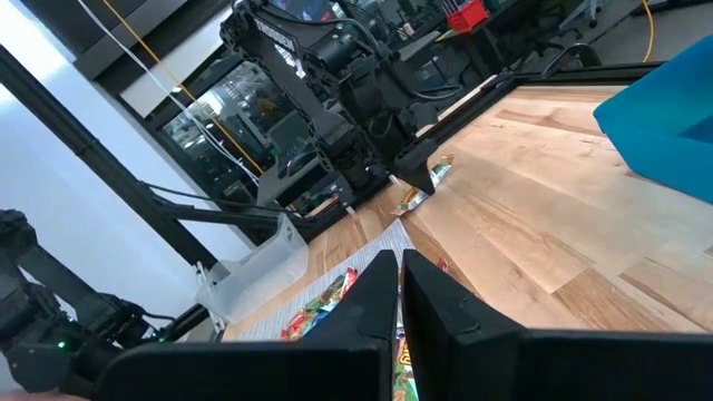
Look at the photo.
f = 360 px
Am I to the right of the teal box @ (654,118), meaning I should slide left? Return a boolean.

False

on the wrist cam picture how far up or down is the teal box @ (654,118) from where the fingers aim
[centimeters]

1.2 cm up

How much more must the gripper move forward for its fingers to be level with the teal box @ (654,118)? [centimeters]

About 24.2 cm

